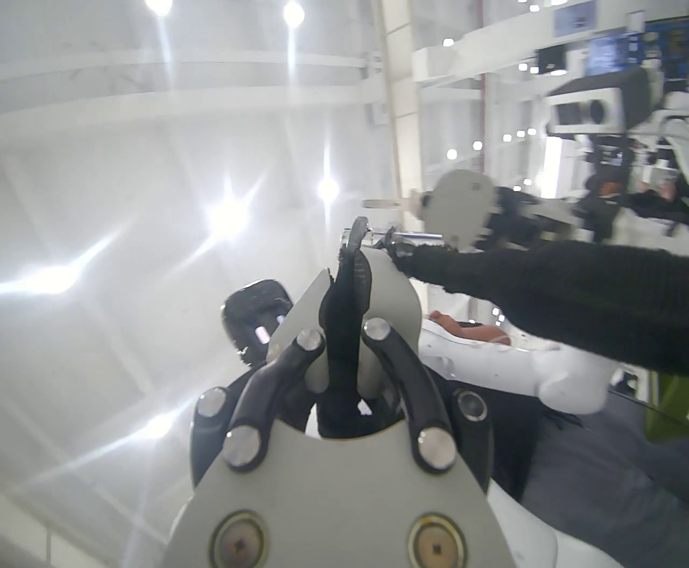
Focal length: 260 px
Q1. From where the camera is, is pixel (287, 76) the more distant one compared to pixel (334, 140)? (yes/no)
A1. no

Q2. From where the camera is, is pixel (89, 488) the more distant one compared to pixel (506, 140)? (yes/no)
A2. no

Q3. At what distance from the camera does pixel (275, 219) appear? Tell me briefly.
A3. The camera is 4.03 meters from pixel (275, 219).

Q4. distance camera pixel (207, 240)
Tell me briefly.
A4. The depth is 3.66 meters.

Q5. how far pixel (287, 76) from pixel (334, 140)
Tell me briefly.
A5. 1.10 meters

